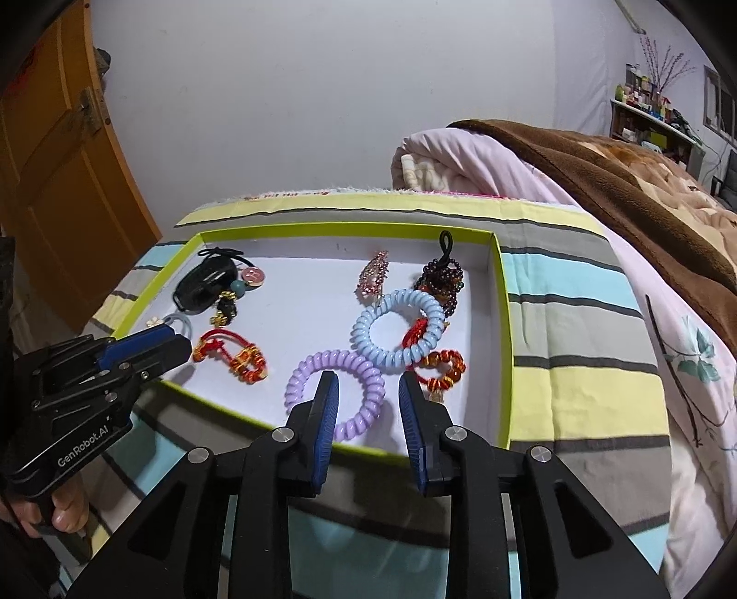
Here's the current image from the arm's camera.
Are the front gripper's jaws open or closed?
Open
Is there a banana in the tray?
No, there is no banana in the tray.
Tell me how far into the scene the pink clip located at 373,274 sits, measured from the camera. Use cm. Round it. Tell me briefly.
I'd estimate 20 cm.
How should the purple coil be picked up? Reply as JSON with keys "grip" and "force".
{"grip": "pinch one side of the ring", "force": "gentle"}
